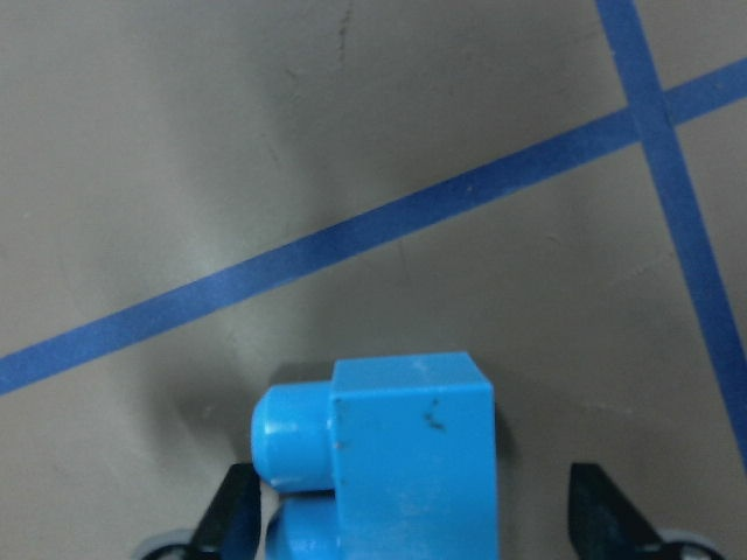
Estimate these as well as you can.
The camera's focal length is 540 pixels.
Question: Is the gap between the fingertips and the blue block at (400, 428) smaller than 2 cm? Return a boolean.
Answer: false

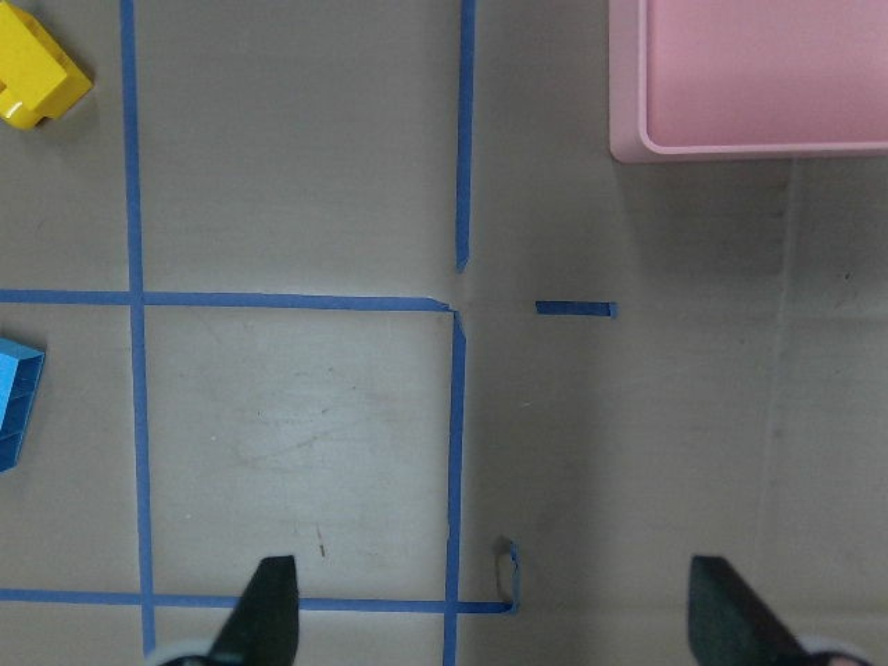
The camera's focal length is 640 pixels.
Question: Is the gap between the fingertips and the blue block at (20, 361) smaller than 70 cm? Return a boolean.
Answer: true

